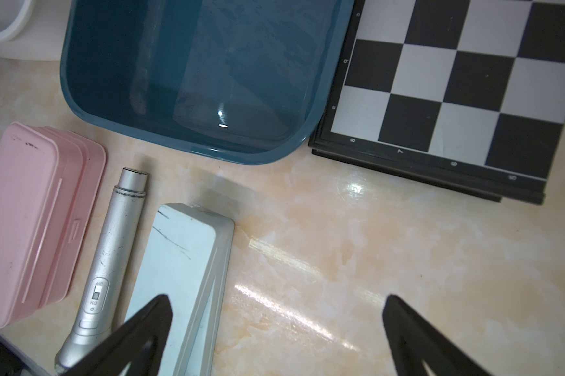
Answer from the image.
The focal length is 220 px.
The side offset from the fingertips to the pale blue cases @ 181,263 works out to 8.6 centimetres to the left.
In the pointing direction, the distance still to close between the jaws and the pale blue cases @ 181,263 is 8.1 centimetres.
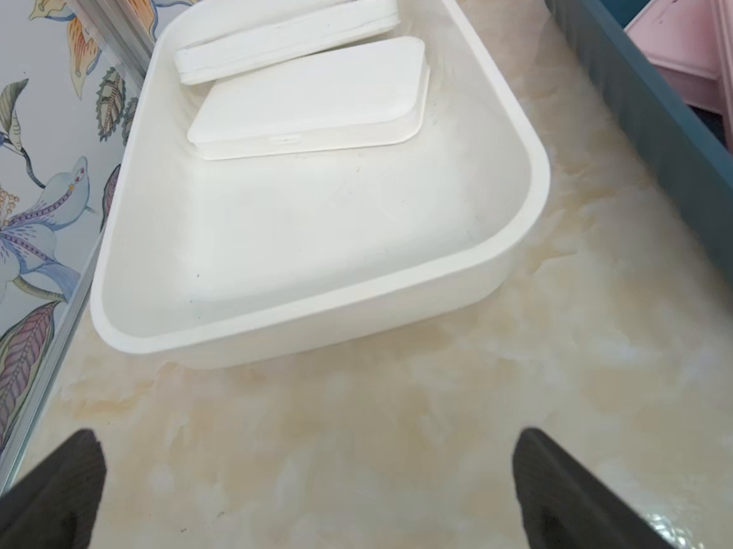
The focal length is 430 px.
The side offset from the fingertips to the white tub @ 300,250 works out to 0.6 centimetres to the left.
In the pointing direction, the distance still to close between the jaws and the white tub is 18.9 centimetres.
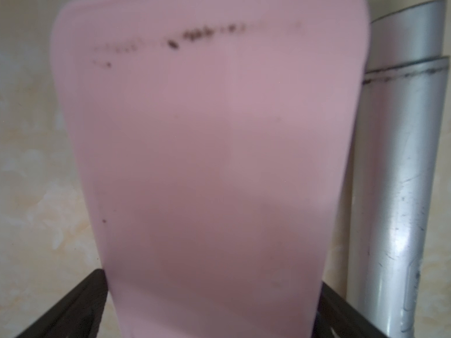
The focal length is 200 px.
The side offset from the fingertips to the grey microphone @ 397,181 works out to 9.6 centimetres to the right.
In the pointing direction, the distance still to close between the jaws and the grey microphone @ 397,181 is 2.1 centimetres.
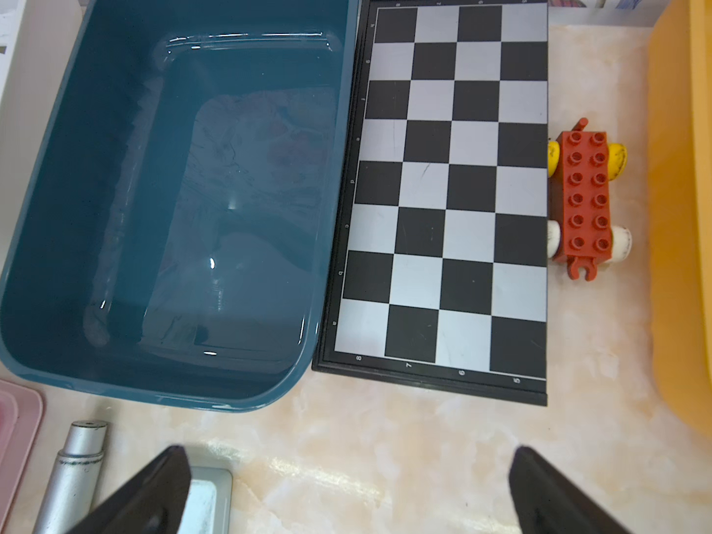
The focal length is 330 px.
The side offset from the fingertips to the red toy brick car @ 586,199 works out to 17.3 centimetres to the right.
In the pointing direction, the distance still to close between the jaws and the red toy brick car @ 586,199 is 18.3 centimetres.
